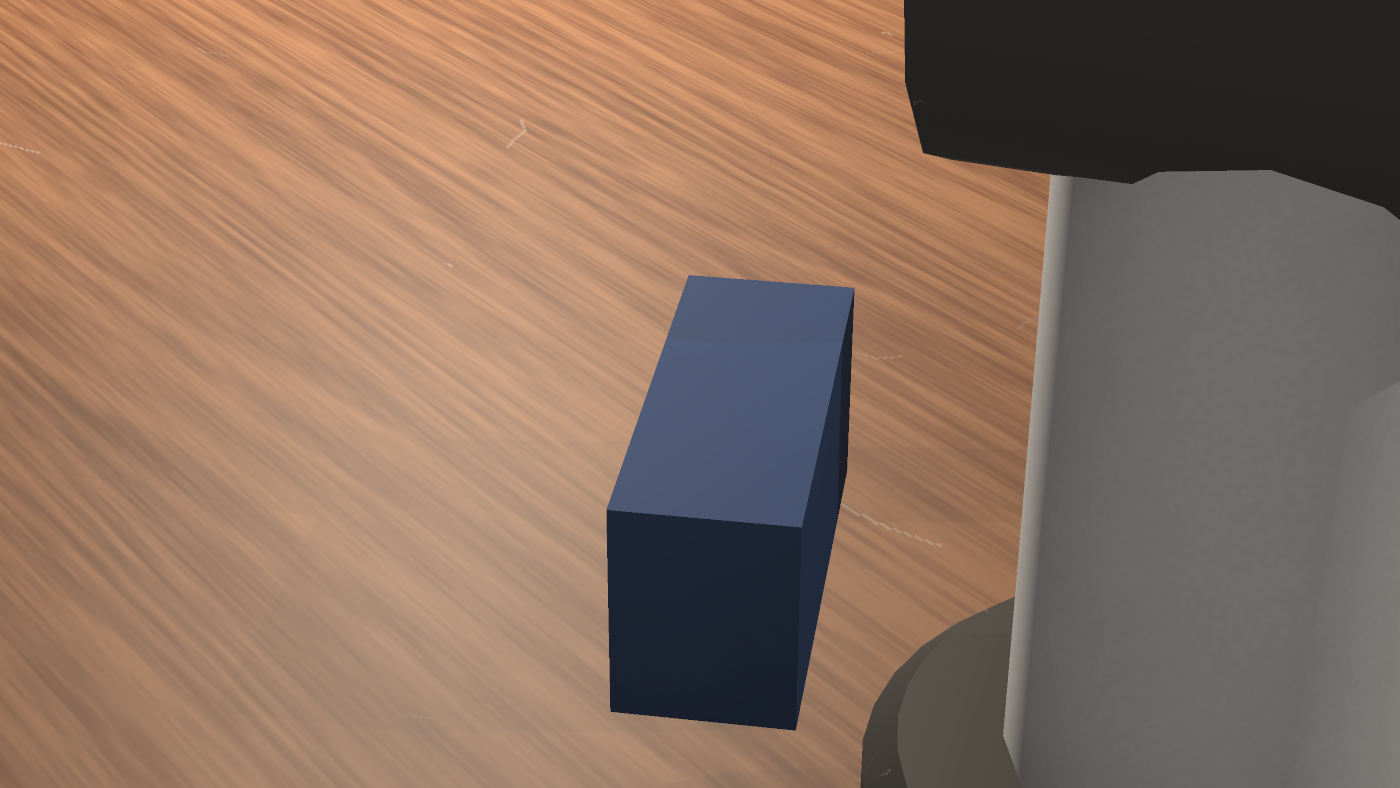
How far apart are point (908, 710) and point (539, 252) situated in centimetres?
19.8

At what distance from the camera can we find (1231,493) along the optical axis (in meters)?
0.234

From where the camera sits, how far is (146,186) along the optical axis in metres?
0.488

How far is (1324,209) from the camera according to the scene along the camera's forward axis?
0.218 meters

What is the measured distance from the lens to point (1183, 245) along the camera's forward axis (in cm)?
22.5

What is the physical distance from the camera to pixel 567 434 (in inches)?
15.98

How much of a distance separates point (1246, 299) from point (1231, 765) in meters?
0.055

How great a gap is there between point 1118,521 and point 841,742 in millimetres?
101

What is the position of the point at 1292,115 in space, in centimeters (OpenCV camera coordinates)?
(5.1, -2.4, 20.9)

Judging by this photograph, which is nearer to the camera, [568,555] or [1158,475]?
[1158,475]

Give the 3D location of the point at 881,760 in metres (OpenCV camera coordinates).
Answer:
(0.021, 0.043, 0.280)

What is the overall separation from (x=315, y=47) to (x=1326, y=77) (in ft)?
1.242

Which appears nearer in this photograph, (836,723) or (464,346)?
(836,723)

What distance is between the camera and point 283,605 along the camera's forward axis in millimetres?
363

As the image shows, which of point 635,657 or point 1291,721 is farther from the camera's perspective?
point 635,657

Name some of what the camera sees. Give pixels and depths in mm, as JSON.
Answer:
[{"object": "block", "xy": [730, 504], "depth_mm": 325}]

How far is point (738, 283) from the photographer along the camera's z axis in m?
0.380

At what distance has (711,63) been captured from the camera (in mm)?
545
